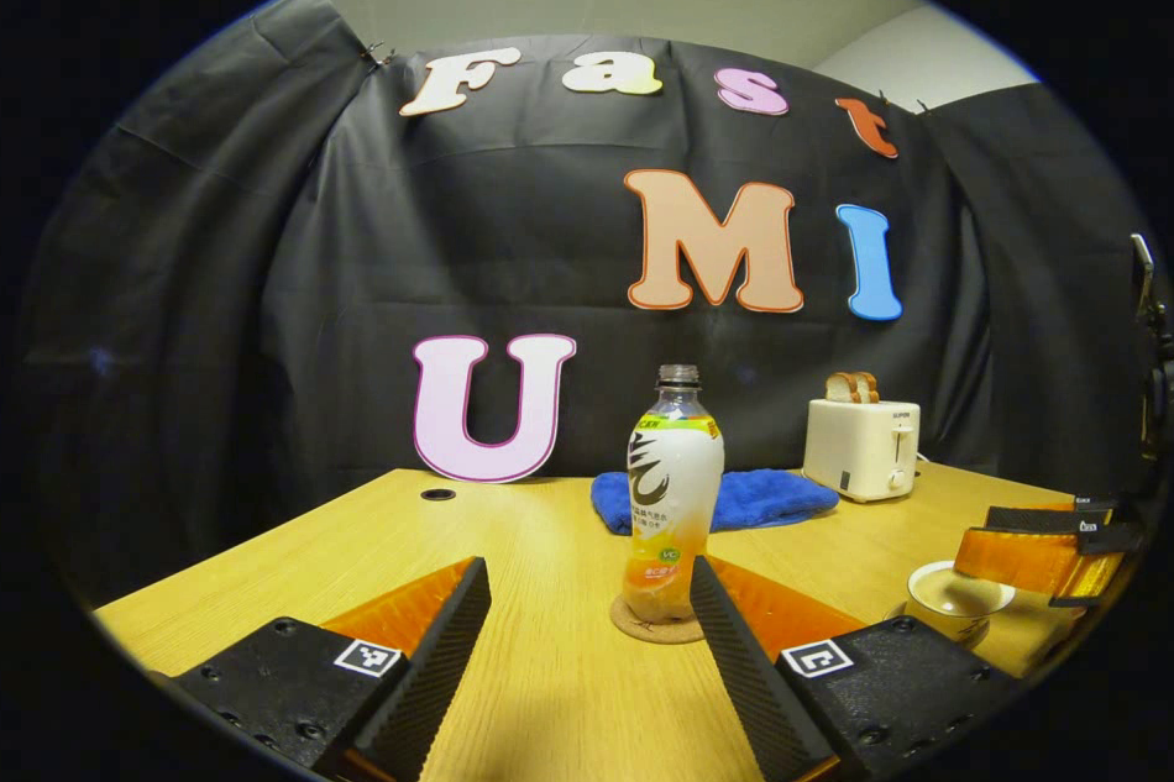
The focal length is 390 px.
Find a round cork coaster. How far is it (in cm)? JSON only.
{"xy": [663, 633], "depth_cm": 23.0}
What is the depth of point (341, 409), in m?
0.64
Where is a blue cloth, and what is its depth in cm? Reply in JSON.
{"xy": [768, 497], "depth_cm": 46.4}
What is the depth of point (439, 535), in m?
0.41
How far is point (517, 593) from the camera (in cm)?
29.5
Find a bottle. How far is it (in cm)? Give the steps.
Position in the image: (674, 444)
Opposite edges: (629, 492), (717, 494)
Apparent span = √((717 - 629)² + (494 - 492)²) = 88 px
Physical span ≈ 5.5 cm
Depth = focal length × physical span / apparent span = 390 × 5.5 / 88 = 24.4 cm
